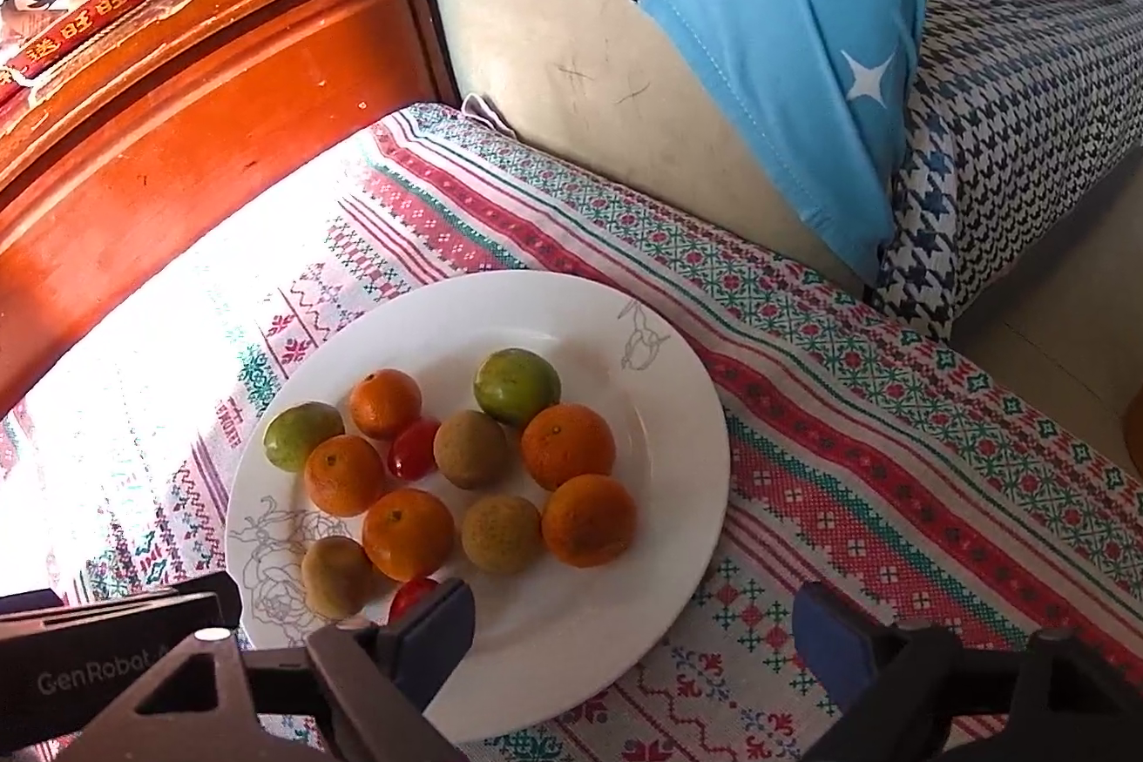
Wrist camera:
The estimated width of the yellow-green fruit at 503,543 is 26 mm.
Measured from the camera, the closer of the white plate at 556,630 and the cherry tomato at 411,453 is the white plate.
